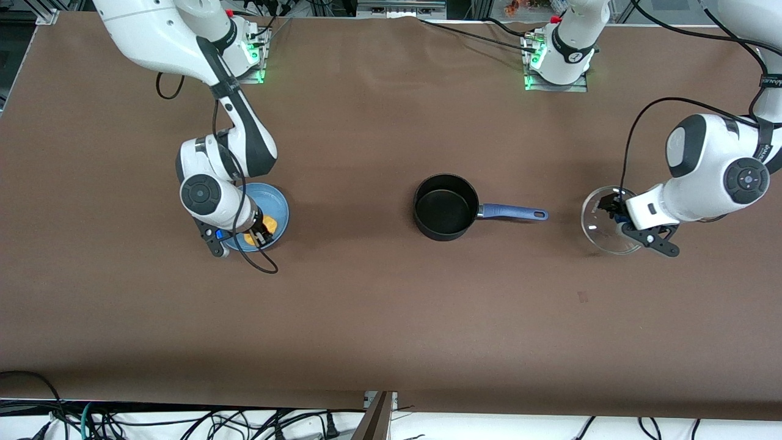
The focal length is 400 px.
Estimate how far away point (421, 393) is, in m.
0.96
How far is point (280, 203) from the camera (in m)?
1.11
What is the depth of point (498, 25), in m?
1.32
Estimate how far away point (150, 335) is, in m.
1.01
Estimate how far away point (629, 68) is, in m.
1.28
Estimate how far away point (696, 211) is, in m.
0.67
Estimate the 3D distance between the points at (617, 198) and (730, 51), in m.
0.91
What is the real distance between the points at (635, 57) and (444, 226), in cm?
85.7
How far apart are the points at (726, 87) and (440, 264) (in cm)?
108.1
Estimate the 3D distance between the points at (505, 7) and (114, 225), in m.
2.12
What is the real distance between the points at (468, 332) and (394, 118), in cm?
65.3
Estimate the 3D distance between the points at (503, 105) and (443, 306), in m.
0.65
